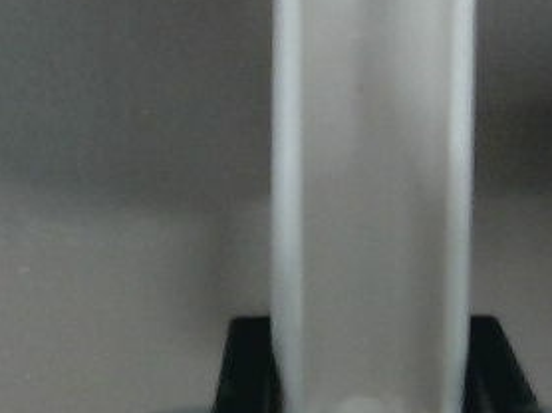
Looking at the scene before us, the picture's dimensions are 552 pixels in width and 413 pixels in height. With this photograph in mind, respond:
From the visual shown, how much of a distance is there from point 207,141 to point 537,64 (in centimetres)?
7.8

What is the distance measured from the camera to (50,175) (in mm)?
218

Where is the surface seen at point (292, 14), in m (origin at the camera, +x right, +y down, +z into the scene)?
(0.003, -0.032, 0.151)

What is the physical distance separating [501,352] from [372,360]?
0.03 metres

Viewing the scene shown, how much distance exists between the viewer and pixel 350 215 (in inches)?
6.20

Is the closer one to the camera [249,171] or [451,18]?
[451,18]

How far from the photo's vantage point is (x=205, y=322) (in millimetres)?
224

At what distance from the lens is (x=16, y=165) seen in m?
0.22

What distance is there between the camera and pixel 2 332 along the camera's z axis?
0.23 metres

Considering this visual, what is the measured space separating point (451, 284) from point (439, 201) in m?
0.01

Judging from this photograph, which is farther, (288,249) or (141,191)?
(141,191)

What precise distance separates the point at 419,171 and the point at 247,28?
0.232ft

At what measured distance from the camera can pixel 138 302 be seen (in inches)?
8.80

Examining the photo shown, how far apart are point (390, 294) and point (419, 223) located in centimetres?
1.4

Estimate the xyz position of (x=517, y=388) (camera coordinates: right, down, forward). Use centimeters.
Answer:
(3.4, 2.6, 12.9)

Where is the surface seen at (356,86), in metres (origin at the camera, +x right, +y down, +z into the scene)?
(0.014, -0.021, 0.156)

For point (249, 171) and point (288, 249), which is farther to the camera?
point (249, 171)

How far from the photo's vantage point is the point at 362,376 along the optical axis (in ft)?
0.53

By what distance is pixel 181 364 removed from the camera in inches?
8.91

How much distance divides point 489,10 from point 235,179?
0.07 meters

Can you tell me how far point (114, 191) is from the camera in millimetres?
218
